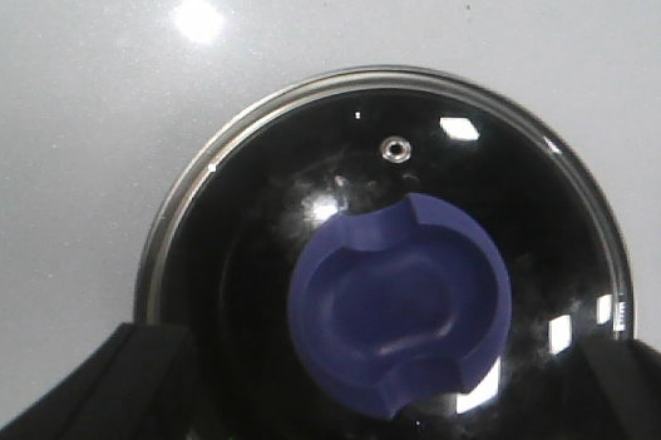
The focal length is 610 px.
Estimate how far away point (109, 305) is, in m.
0.293
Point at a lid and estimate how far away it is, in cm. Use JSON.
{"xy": [384, 222], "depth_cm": 17.3}
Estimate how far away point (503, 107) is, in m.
0.224
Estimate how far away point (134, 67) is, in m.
0.307
